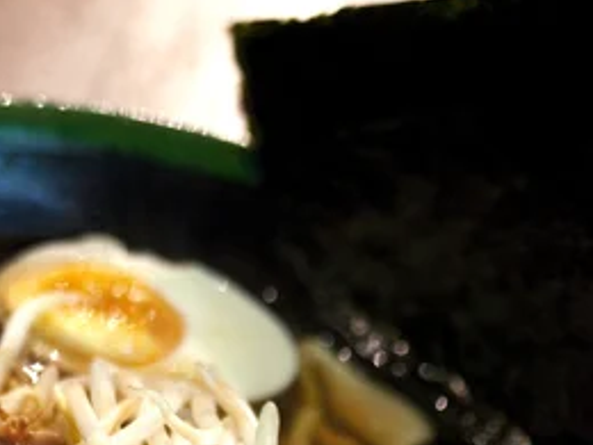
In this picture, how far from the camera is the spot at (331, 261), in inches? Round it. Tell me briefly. The spot at (331, 261) sits 15 in from the camera.
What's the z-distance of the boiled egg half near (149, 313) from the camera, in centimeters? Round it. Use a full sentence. Relative to the camera, the boiled egg half near (149, 313) sits at a depth of 37 cm.
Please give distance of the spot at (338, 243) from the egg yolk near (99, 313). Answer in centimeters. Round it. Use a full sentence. From the spot at (338, 243) to the egg yolk near (99, 313) it is 5 cm.
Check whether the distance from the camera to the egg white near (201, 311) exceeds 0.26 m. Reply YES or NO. YES
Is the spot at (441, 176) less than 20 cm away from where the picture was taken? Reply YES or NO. NO
